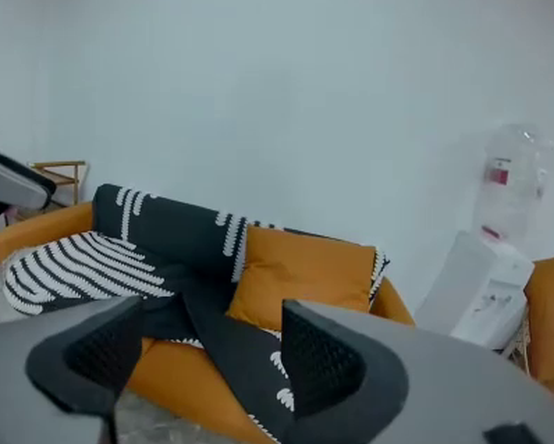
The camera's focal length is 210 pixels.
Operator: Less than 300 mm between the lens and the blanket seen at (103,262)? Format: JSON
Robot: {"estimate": false}
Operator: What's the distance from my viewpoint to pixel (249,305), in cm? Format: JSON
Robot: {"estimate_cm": 70.5}
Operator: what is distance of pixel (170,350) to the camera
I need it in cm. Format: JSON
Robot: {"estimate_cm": 52.7}
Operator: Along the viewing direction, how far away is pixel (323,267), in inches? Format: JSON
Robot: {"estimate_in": 30.8}
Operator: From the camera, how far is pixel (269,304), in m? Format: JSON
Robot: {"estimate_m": 0.709}
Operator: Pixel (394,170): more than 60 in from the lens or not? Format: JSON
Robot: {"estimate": false}
